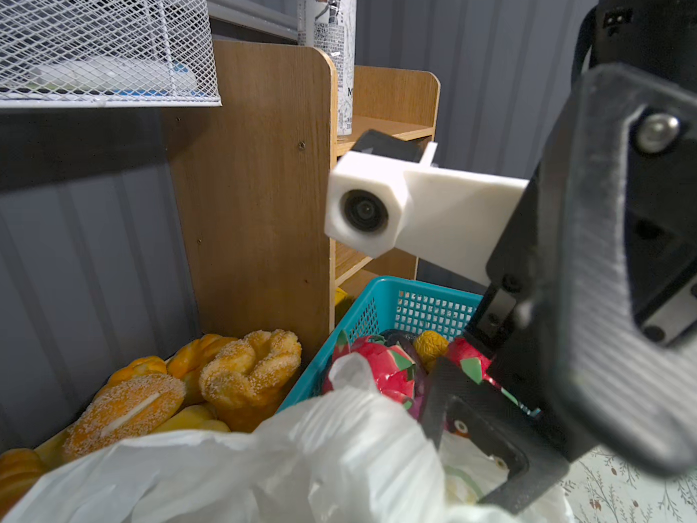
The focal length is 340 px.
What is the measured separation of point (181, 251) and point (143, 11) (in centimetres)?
30.8

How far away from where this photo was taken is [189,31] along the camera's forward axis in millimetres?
326

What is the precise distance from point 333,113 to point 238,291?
284mm

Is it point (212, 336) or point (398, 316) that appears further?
point (398, 316)

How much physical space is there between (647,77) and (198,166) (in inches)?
18.60

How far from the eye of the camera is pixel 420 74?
22.19 inches

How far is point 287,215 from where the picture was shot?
1.340 ft

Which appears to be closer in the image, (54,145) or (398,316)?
(54,145)

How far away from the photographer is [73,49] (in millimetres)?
261

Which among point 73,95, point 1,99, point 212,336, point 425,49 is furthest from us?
point 425,49

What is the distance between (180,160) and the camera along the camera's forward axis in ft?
1.557

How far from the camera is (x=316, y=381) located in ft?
1.249

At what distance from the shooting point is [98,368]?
1.512 feet

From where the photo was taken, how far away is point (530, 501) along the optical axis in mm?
115

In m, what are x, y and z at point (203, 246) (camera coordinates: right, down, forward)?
(-0.202, -0.019, 0.515)

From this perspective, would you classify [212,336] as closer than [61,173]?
No

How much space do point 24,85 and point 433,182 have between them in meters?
0.267

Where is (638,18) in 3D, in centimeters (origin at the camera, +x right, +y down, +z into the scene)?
(11.5, -9.0, 12.0)

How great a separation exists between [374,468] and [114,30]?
1.104 ft

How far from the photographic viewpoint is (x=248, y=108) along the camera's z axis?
0.385 m

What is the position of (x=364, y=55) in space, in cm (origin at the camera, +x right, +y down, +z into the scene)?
(3.7, -38.1, 67.8)

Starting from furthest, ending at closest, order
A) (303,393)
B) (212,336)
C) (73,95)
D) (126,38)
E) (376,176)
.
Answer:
(212,336), (303,393), (126,38), (73,95), (376,176)

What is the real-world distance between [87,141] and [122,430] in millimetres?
283
